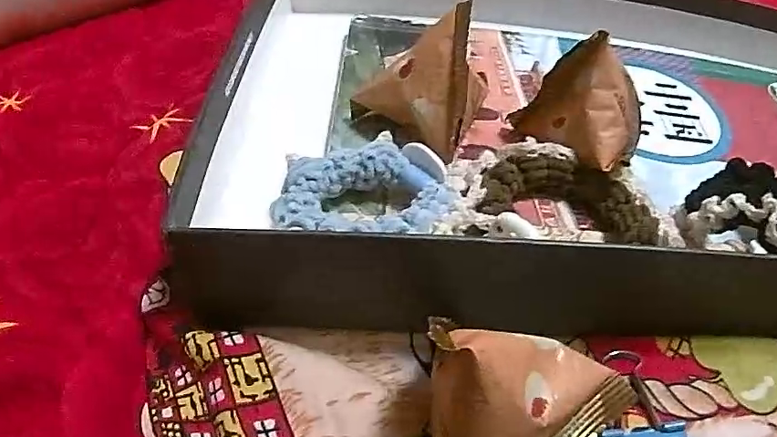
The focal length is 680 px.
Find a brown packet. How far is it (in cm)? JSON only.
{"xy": [588, 110], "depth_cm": 23.8}
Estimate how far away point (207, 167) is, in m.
0.20
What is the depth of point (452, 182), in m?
0.23
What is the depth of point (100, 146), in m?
0.23
